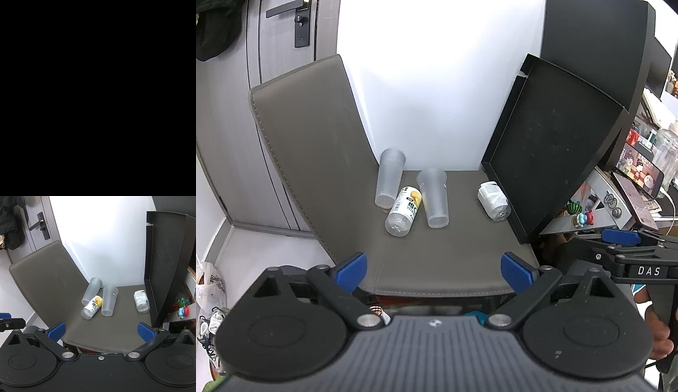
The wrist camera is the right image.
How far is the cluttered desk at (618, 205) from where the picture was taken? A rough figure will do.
roughly 31 cm

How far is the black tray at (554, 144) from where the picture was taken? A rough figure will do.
roughly 48 cm

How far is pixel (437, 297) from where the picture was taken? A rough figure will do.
roughly 42 cm

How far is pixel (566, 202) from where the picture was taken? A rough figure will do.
roughly 44 cm

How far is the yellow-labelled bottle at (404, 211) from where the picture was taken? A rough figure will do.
roughly 53 cm

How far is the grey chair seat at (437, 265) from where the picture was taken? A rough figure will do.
roughly 49 cm

